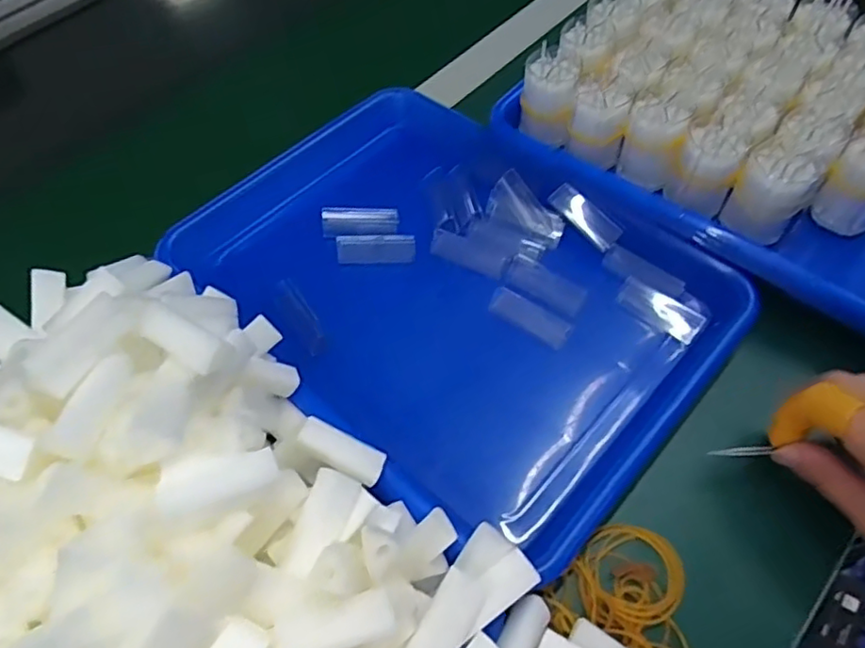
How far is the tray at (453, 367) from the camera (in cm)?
40.5
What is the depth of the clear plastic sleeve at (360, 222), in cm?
43.7
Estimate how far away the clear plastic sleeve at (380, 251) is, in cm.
42.0
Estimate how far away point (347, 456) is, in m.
0.303
